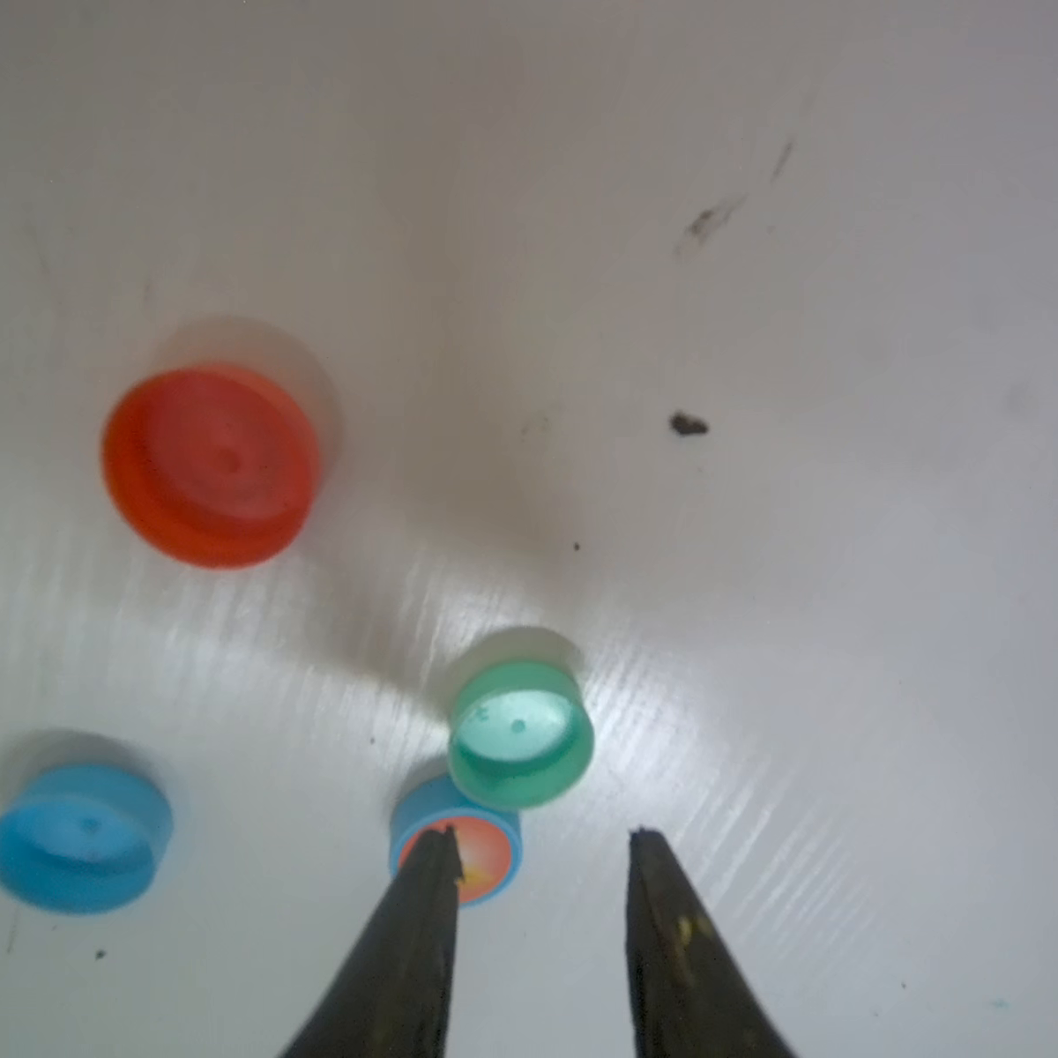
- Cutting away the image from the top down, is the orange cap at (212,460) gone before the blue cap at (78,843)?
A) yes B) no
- A)
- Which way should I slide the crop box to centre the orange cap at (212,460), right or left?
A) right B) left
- B)
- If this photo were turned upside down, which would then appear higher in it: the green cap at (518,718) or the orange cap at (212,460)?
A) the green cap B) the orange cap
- A)
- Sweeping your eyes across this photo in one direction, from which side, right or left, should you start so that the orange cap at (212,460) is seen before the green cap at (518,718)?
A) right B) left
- B)
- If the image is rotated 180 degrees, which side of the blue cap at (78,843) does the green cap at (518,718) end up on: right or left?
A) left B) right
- A)
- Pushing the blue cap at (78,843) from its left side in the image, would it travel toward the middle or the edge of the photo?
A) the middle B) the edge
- A)
